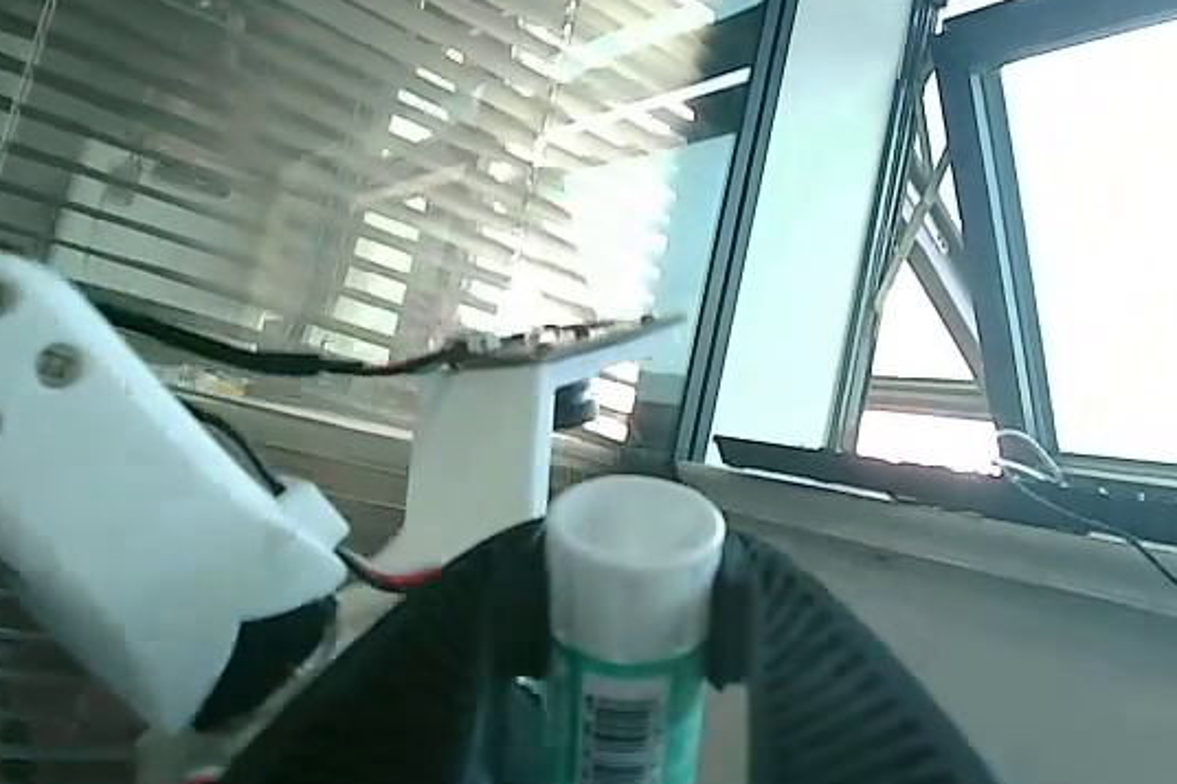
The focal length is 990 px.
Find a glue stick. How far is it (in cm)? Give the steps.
Location: (633, 692)
Edge pixels: (546, 679), (706, 683)
Apparent size = √((706 − 546)² + (683 − 679)²) = 160 px
True size ≈ 1.9 cm
Distance = focal length × true size ÷ apparent size = 990 × 1.9 ÷ 160 = 11.8 cm
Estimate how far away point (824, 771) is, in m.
0.087
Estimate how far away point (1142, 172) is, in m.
0.865
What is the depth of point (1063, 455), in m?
0.989
